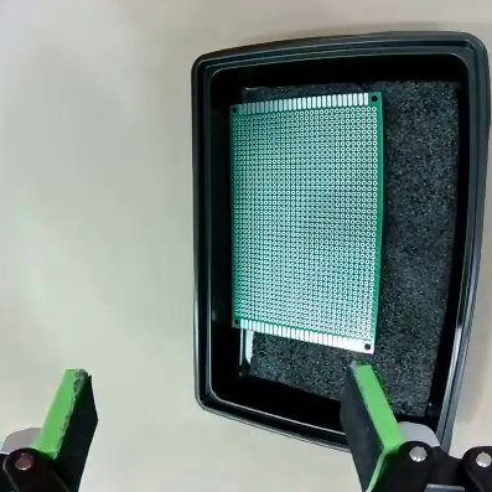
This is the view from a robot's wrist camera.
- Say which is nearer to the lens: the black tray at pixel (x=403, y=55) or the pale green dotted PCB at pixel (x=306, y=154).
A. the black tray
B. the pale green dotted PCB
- A
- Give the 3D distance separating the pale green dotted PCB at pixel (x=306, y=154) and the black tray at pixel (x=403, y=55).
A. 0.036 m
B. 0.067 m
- B
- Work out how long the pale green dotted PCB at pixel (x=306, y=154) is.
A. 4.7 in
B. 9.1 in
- A
